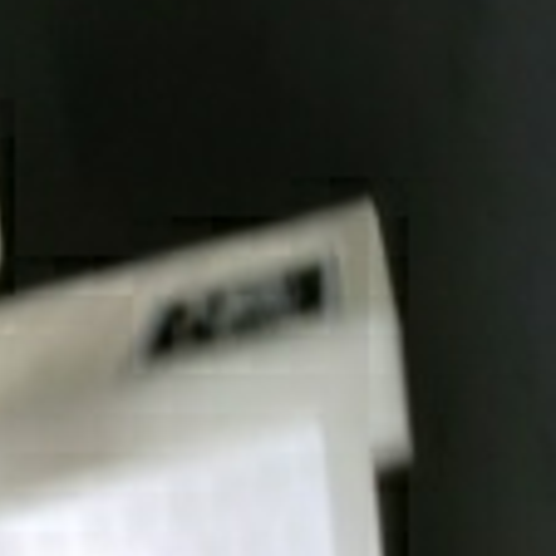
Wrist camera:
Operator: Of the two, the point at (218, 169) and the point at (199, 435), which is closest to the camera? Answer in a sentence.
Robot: That's the point at (199, 435).
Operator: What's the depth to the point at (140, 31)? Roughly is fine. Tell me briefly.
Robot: About 0.12 m.
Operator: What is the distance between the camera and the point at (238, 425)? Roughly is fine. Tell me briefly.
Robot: 0.08 m from the camera.
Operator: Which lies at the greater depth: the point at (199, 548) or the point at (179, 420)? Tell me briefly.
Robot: the point at (199, 548)
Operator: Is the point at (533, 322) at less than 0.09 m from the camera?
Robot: Nope
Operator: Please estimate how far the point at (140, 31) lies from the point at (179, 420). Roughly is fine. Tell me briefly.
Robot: Roughly 0.05 m.
